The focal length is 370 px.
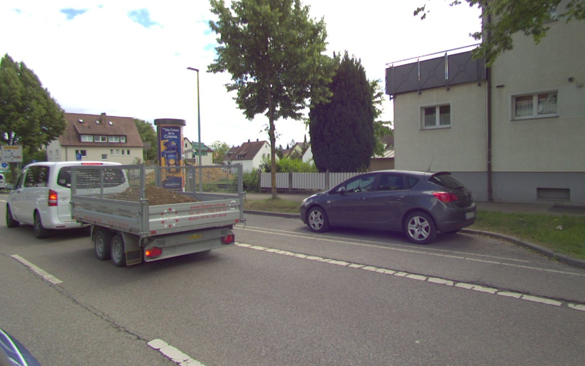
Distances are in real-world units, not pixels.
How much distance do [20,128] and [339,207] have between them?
3801 cm

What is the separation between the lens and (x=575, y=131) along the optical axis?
1047 centimetres

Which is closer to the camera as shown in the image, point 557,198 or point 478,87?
point 557,198

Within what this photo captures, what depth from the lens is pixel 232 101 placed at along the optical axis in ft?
50.6

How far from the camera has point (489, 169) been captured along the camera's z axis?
12.1 metres

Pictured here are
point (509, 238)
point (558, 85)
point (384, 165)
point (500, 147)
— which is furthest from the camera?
point (384, 165)

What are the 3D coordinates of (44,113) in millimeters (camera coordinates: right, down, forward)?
(-24118, -6627, 37415)

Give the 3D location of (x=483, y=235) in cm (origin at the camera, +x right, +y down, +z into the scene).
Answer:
(418, 111, 792)

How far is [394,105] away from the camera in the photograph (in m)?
14.5

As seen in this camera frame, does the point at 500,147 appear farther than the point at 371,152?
No

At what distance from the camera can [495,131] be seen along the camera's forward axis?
39.4ft

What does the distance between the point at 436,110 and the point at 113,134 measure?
239 ft

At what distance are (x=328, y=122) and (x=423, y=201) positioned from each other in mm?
10292

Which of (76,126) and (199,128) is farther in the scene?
(76,126)

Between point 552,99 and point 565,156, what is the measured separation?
1.79m

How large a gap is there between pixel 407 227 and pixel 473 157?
6.62 metres

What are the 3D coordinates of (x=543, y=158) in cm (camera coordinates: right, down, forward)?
(778, -74, 1109)

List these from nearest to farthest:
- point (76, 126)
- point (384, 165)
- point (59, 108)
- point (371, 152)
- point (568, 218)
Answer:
point (568, 218), point (371, 152), point (384, 165), point (59, 108), point (76, 126)

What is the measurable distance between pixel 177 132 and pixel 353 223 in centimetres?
1447

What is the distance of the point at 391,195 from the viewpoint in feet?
25.5

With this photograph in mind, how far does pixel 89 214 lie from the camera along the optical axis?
8079 millimetres

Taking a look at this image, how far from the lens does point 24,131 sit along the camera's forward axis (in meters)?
36.6

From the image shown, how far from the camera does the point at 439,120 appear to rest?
44.4 feet
